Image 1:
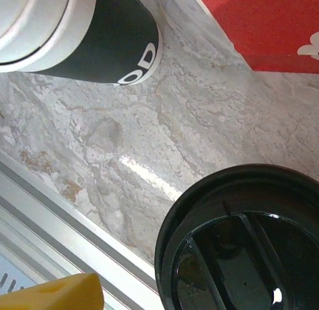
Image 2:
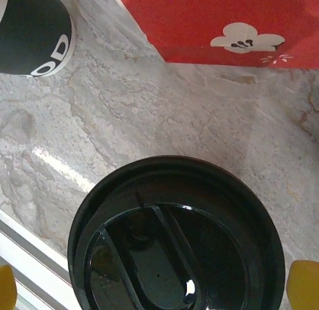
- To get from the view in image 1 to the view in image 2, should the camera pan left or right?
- right
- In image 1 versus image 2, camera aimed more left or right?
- left
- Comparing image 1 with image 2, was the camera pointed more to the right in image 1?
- no
